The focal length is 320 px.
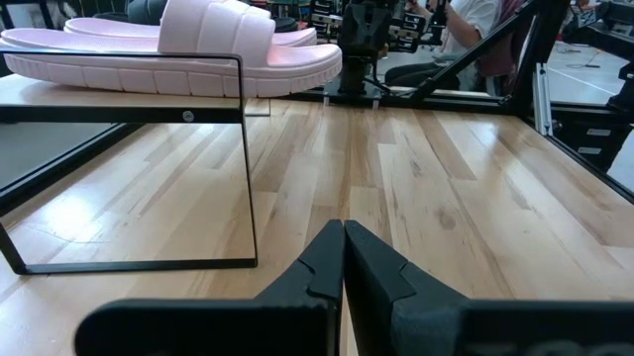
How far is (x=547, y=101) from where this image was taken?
62.4 cm

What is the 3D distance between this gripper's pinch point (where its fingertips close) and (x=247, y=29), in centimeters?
17.1

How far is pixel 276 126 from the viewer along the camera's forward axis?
58.9 centimetres

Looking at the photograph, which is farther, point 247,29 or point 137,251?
point 137,251

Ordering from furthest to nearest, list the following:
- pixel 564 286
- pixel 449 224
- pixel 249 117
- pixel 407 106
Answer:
pixel 407 106 → pixel 249 117 → pixel 449 224 → pixel 564 286

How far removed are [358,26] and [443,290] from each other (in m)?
0.60

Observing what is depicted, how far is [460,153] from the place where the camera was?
519 mm

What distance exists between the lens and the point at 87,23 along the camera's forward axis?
0.32m

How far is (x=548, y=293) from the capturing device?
0.28 metres

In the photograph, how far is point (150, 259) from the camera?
0.30 meters

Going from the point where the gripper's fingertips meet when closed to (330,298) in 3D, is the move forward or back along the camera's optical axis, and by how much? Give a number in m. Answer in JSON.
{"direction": "back", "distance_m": 0.051}

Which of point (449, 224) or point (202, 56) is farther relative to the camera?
point (449, 224)

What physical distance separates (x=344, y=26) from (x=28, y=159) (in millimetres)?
526

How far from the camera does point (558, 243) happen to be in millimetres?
341

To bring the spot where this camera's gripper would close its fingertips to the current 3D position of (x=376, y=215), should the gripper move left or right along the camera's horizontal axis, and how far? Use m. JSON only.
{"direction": "right", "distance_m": 0.056}

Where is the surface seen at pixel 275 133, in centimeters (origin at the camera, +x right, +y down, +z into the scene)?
(-7.5, -8.4, 56.1)

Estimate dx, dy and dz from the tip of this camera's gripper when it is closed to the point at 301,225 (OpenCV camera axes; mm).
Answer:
(-29, 30, 238)

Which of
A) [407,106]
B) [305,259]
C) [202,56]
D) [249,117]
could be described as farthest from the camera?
[407,106]

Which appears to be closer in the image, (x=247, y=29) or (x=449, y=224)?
(x=247, y=29)

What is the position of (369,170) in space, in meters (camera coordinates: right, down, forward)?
(0.071, -0.015, 0.456)

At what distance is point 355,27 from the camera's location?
22.91 inches

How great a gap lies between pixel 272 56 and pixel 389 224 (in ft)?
0.71

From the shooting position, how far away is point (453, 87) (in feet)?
2.57

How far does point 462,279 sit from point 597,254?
16.2 cm

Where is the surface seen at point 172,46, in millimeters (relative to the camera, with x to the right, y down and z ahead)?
(-95, -87, 208)

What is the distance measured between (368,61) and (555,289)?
0.53 m

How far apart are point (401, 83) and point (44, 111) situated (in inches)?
26.34
